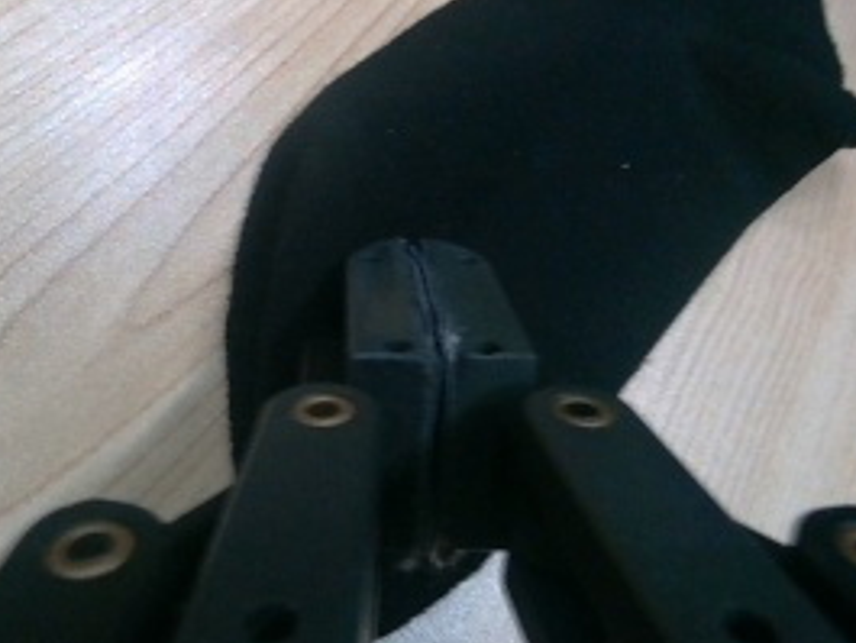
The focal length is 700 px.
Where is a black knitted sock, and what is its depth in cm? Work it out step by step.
Position in the image: (579, 124)
Edge pixels: (424, 21), (655, 341)
Apparent size = √((655 − 424)² + (341 − 21)²) = 395 px
Real size ≈ 7.8 cm
Depth = focal length × real size ÷ apparent size = 700 × 7.8 ÷ 395 = 13.8 cm
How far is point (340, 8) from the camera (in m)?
0.142
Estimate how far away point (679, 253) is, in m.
0.137
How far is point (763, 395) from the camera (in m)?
0.134
